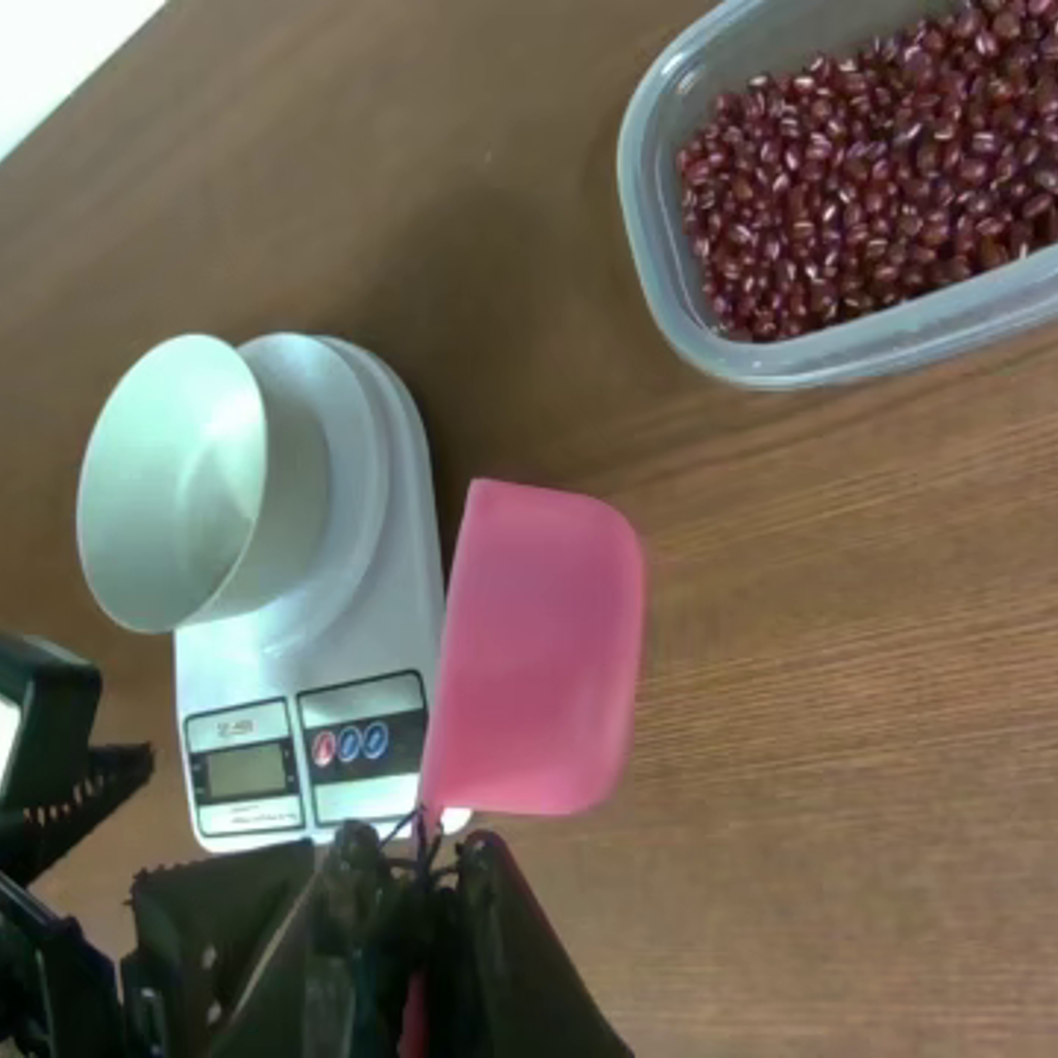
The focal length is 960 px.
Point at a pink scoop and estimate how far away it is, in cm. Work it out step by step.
Pixel: (542, 636)
Edge pixels: (517, 813), (564, 493)
Size in the image = √((564 - 517)² + (813 - 493)²) = 323 px
Actual size ≈ 3.6 cm
Depth = focal length × actual size / size in the image = 960 × 3.6 / 323 = 10.7 cm
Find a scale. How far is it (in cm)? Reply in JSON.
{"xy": [307, 674], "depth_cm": 40.0}
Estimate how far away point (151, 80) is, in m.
0.599
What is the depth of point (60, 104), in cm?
66.8
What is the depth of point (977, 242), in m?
0.243
